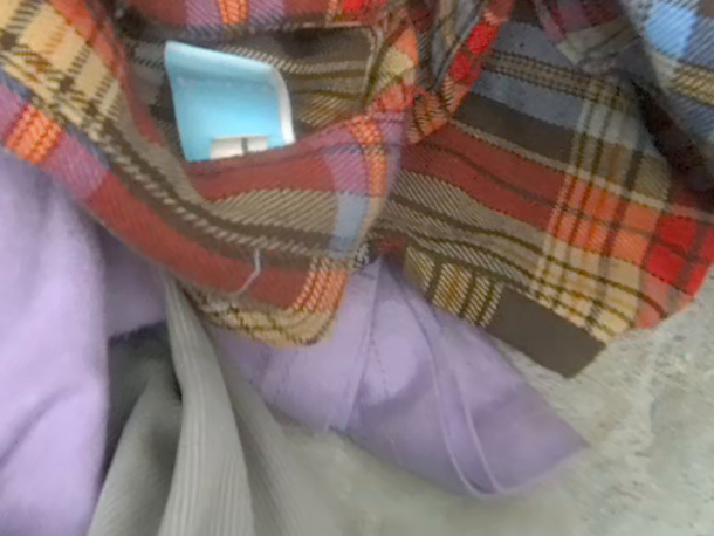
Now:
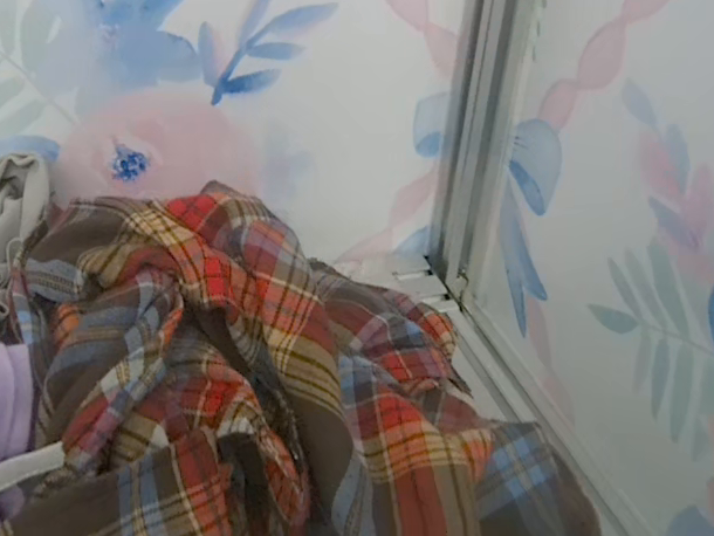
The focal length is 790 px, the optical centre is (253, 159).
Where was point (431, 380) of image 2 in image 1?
out of view
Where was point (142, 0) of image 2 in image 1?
out of view
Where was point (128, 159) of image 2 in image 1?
out of view
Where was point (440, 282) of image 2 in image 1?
out of view
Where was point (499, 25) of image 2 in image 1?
out of view
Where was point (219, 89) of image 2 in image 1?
out of view
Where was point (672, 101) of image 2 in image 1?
out of view
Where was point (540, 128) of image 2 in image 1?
out of view
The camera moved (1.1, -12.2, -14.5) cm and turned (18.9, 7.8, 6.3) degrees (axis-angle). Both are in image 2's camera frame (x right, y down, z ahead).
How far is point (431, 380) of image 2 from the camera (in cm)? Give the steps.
Same point in image 1: out of view, so can't triangulate
Estimated depth ~ 43.0 cm
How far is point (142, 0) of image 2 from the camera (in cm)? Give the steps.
Same point in image 1: out of view, so can't triangulate
Estimated depth ~ 50.4 cm
